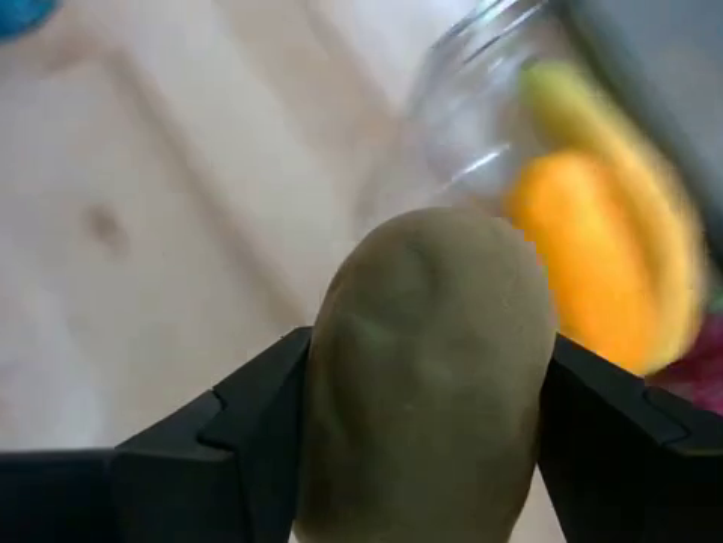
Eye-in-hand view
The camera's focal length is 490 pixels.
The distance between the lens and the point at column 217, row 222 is nine inches.
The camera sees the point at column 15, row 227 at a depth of eight inches.
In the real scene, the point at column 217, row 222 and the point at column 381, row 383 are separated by six inches, point to point.
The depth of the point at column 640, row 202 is nine inches.
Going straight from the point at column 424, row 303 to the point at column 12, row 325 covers seven inches.
